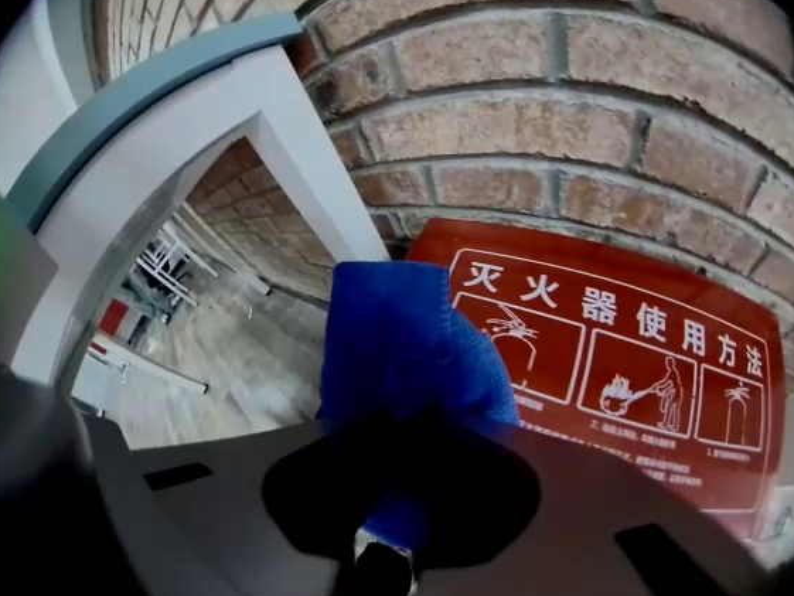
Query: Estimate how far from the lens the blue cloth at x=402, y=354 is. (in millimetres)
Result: ~107 mm
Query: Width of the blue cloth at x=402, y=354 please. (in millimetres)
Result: ~92 mm
